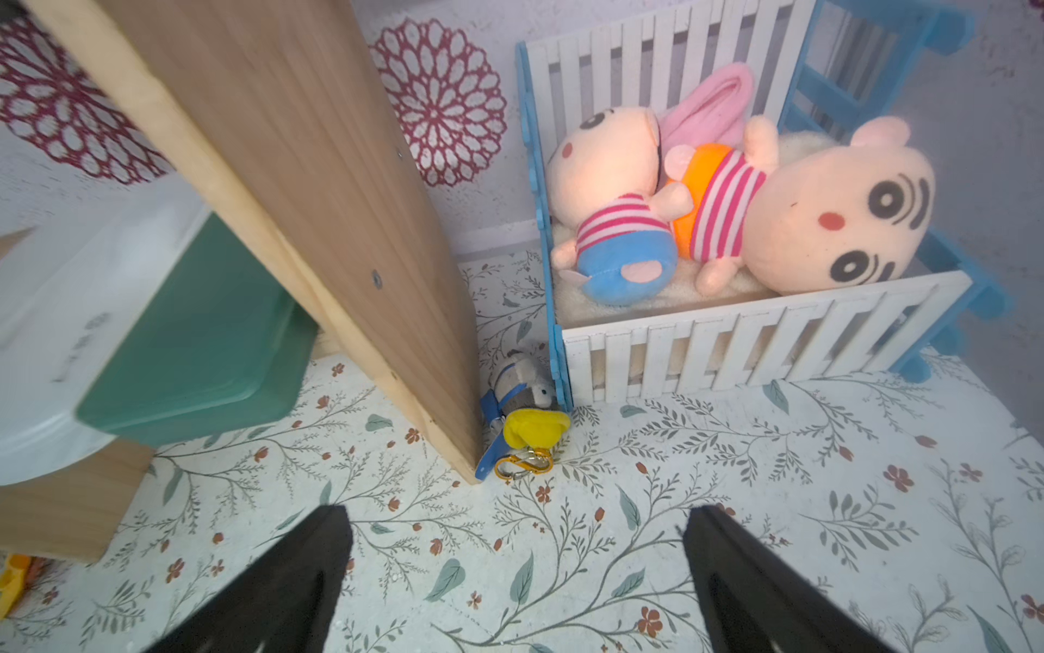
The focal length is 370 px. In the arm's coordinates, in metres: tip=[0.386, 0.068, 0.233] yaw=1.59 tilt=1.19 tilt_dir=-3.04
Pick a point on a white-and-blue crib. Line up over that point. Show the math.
White-and-blue crib: pixel (734, 344)
Going straight down, the gripper lands at: (580, 615)
Offset right in the image ~ 0.139 m
Offset up in the image ~ 0.148 m
Image right, in the arm's axes = (cos(yaw), sin(yaw)) = (cos(1.59), sin(1.59)) = (-0.019, 1.000)
Image up, in the arm's axes = (-sin(yaw), cos(yaw)) = (-1.000, -0.019)
Move = offset right * image right + offset up * image up = 0.139 * (-0.019, 1.000) + 0.148 * (-1.000, -0.019) = (-0.151, 0.136) m
New position = tip + move = (0.386, 0.068) + (-0.151, 0.136) = (0.235, 0.204) m
Distance to move = sqrt((-0.151)**2 + 0.136**2) = 0.203 m
Already lined up (within 0.02 m)? 0.203 >= 0.02, so no
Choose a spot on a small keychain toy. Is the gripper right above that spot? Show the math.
Small keychain toy: pixel (533, 430)
Going straight down, the gripper lands at: (580, 615)
Offset right in the image ~ -0.024 m
Offset up in the image ~ 0.111 m
Image right, in the arm's axes = (cos(yaw), sin(yaw)) = (cos(1.59), sin(1.59)) = (-0.019, 1.000)
Image up, in the arm's axes = (-sin(yaw), cos(yaw)) = (-1.000, -0.019)
Move = offset right * image right + offset up * image up = -0.024 * (-0.019, 1.000) + 0.111 * (-1.000, -0.019) = (-0.111, -0.026) m
New position = tip + move = (0.386, 0.068) + (-0.111, -0.026) = (0.275, 0.042) m
Distance to move = sqrt((-0.111)**2 + (-0.026)**2) = 0.114 m
Lined up (within 0.02 m)? 0.114 >= 0.02, so no
